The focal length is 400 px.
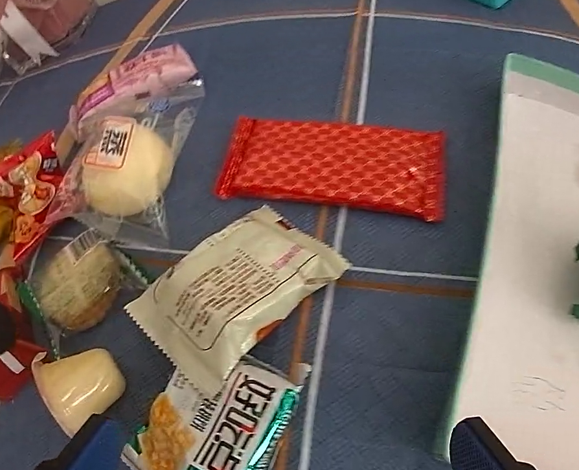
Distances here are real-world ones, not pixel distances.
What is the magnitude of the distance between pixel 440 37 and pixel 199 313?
254 mm

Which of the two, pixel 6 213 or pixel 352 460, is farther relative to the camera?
pixel 6 213

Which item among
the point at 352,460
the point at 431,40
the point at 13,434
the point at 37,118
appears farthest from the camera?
the point at 37,118

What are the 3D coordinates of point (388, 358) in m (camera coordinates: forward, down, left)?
(0.159, 0.051, -0.042)

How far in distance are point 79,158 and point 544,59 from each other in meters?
0.315

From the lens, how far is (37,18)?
0.329 m

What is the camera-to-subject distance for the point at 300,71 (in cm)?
25.8

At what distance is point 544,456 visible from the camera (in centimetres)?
12.2

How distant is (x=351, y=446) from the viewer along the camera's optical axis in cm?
14.3

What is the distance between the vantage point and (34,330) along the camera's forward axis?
19.9 centimetres

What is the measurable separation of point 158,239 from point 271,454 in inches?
4.88

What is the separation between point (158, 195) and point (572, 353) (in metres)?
0.220

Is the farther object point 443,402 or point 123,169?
point 123,169

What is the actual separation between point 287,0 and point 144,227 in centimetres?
25.2

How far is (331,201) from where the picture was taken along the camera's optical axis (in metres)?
0.196

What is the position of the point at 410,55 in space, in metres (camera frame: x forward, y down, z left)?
(0.248, -0.127, -0.083)

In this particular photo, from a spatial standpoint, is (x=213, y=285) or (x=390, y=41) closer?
(x=213, y=285)

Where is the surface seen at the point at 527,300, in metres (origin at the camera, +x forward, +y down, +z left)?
(0.156, 0.026, -0.108)

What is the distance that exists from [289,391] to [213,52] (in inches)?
10.38

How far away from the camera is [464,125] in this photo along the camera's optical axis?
0.212m

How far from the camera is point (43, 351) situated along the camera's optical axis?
0.184 meters

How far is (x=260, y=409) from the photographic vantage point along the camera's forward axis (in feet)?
0.442

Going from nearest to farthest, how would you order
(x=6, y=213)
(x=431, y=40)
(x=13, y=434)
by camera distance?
(x=13, y=434)
(x=6, y=213)
(x=431, y=40)
